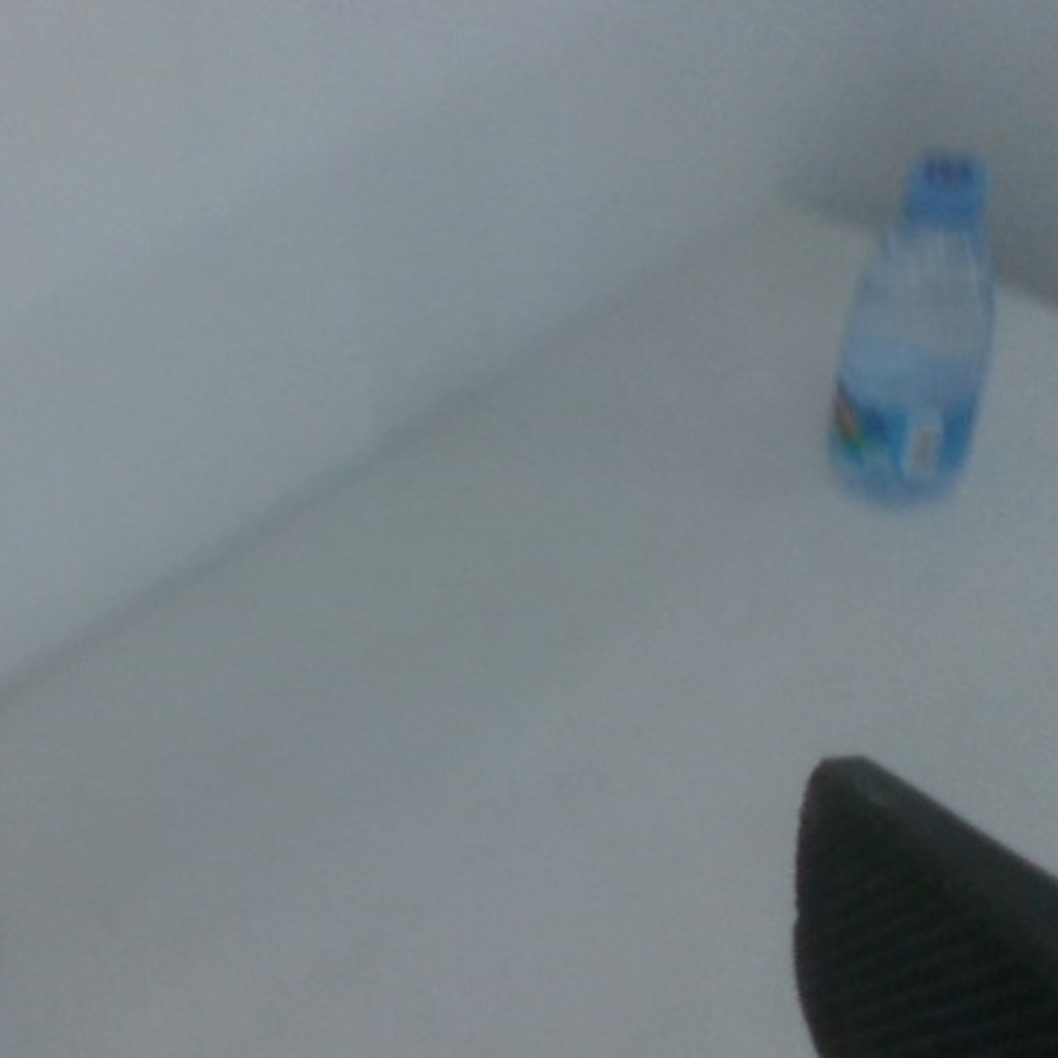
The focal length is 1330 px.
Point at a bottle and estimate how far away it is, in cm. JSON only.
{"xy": [918, 339], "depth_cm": 58.8}
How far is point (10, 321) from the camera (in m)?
0.56
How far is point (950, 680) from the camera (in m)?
0.58
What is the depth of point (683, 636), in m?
0.63
